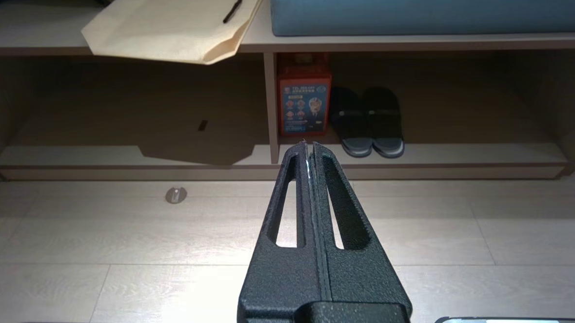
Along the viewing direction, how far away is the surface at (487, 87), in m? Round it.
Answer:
1.05
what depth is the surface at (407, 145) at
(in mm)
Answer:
899
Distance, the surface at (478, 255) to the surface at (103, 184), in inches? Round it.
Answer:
40
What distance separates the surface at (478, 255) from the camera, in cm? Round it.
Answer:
77
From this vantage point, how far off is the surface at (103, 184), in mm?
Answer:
899
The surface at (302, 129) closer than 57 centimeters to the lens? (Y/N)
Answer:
N.
